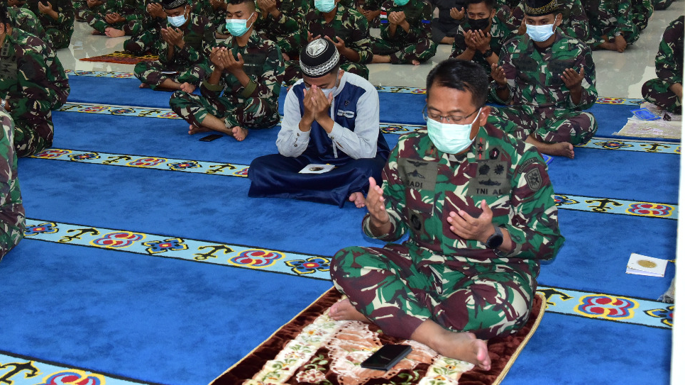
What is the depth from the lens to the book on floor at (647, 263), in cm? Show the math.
Edges: (627, 262), (665, 270)
Real size parallel to the image plane ≈ 14.0 cm
Size in pixels = sqrt((665 - 627)^2 + (270 - 262)^2) = 39 px
Focal length ≈ 910 px
Distance from the camera = focal length * real size / size in pixels = 910 * 14.0 / 39 = 326.7 cm
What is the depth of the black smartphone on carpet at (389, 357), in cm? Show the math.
Edges: (360, 365), (411, 347)
Real size parallel to the image plane ≈ 15.6 cm
Size in pixels = sqrt((411 - 360)^2 + (365 - 347)^2) = 54 px
Distance from the camera = focal length * real size / size in pixels = 910 * 15.6 / 54 = 262.9 cm
